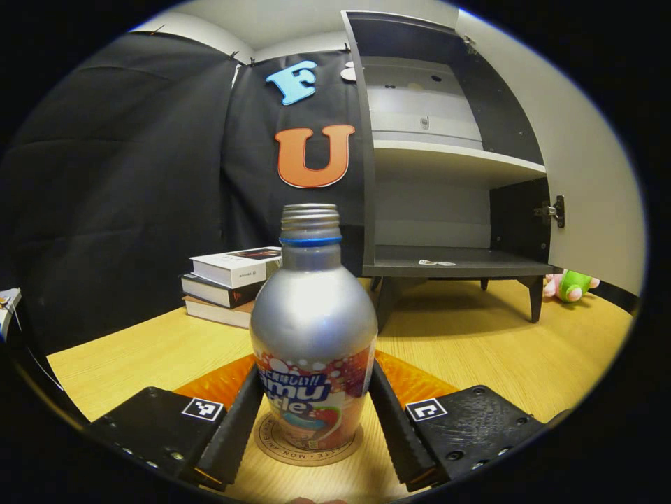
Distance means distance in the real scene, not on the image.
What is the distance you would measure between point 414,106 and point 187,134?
0.826 meters

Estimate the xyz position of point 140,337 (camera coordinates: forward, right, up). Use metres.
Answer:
(0.250, -0.337, -0.172)

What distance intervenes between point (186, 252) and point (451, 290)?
2.893ft

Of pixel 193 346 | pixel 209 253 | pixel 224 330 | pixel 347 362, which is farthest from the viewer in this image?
pixel 209 253

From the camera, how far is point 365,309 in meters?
0.097

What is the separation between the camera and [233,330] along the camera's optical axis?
343 mm

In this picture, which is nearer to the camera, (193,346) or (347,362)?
(347,362)

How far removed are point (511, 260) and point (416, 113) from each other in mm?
516

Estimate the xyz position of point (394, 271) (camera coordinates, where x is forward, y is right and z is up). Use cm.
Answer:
(31.3, 8.5, -3.2)

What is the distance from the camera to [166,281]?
0.619m

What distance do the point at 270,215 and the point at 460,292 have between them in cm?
70.7

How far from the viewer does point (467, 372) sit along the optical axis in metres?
0.216

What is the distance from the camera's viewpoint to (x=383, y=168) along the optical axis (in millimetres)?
407

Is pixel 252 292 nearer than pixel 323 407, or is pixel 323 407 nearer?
pixel 323 407

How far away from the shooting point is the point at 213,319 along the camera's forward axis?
1.218 ft

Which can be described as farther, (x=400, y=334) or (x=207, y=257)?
(x=207, y=257)

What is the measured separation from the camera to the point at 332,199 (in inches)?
29.44

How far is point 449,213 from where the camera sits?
0.527 metres

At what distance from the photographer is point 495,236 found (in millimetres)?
495

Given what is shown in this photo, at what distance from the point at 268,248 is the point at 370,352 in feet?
1.699

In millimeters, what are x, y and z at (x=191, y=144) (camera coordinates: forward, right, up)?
(644, -552, 481)

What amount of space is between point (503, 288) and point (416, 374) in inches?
25.34

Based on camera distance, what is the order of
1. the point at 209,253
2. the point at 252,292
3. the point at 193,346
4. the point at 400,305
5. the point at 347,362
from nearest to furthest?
the point at 347,362 < the point at 193,346 < the point at 252,292 < the point at 400,305 < the point at 209,253
